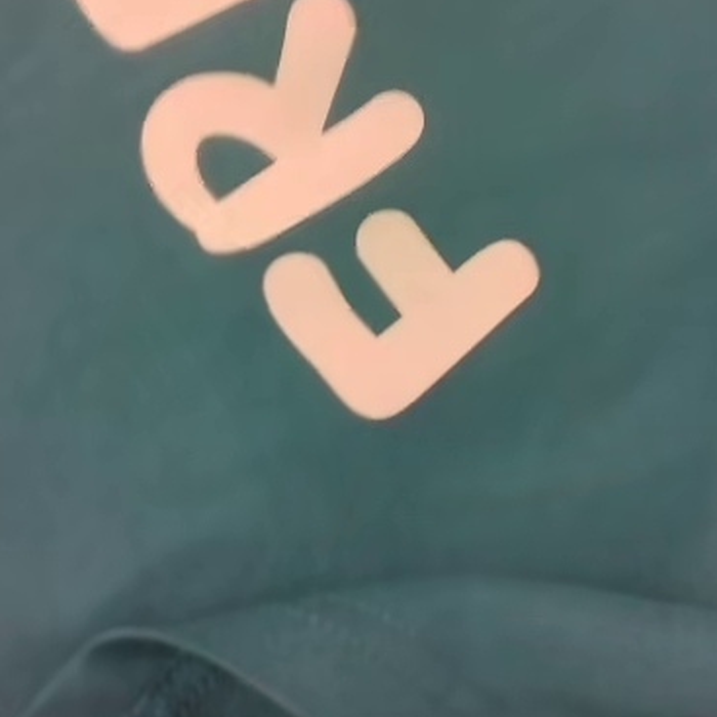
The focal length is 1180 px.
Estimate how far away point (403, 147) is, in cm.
21.6
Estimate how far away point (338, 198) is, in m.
0.211
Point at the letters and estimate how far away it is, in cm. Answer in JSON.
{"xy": [313, 180], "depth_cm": 21.0}
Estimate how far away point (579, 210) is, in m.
0.226
